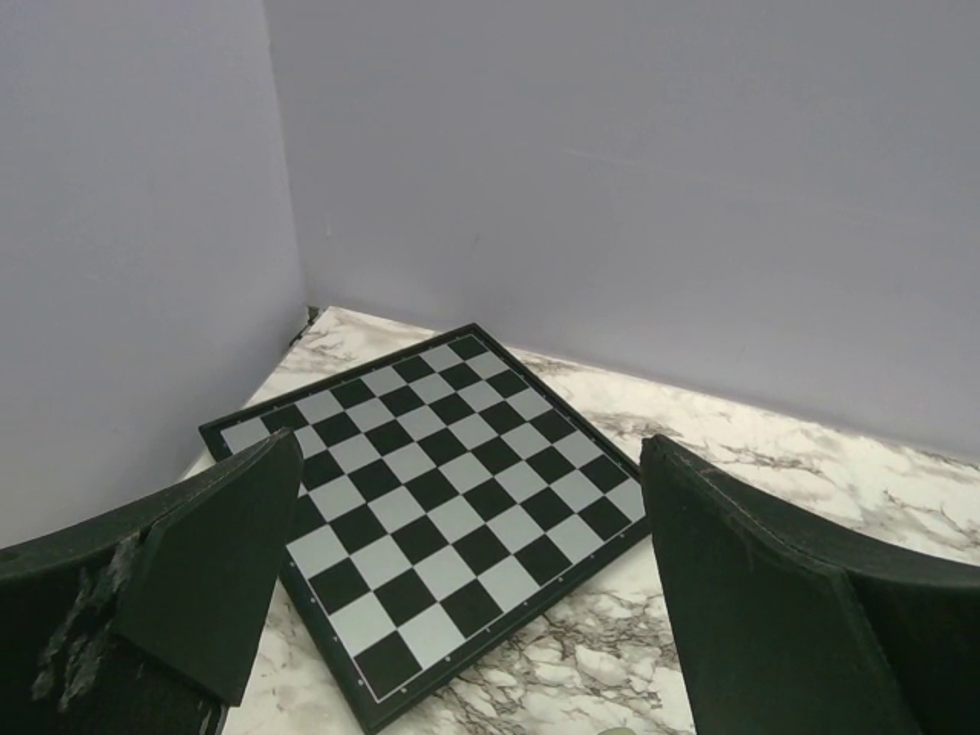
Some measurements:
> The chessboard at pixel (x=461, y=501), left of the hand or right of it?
left
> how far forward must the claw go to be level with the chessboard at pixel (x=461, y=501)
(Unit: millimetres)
166
